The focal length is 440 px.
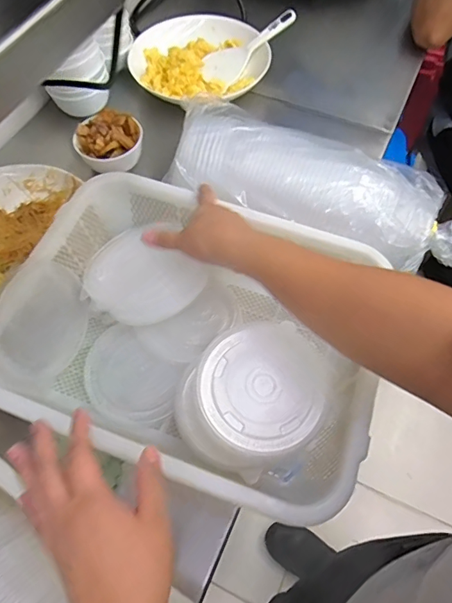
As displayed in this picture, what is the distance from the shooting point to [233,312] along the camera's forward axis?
0.571m

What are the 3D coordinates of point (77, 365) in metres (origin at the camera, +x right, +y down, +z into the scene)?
(-0.187, 0.081, 0.561)

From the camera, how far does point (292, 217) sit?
21.72 inches

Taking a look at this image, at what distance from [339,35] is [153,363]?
0.925 m

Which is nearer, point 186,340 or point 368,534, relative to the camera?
point 186,340

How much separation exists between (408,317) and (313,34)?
3.075 feet

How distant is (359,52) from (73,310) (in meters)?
0.937

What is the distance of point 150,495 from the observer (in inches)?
12.25

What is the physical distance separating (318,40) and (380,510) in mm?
1222

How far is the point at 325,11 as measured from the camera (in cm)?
100.4

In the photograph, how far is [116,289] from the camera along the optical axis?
0.533 meters

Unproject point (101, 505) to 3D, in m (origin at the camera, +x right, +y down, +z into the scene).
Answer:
(-0.081, 0.133, 0.290)

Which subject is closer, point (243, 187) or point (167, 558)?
point (167, 558)

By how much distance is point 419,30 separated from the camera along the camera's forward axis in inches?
33.72

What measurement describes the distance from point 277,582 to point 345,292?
41.64 inches

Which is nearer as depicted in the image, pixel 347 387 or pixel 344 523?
pixel 347 387

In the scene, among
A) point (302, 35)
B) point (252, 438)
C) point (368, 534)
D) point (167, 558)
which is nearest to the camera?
point (167, 558)

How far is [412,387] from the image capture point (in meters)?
0.359

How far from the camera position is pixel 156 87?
77.4cm

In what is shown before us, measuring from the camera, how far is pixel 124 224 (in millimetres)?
613

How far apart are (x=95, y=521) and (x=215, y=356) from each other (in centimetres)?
20.9

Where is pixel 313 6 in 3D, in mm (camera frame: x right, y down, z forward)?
(195, -657, 994)

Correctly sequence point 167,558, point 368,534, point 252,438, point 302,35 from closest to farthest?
1. point 167,558
2. point 252,438
3. point 302,35
4. point 368,534
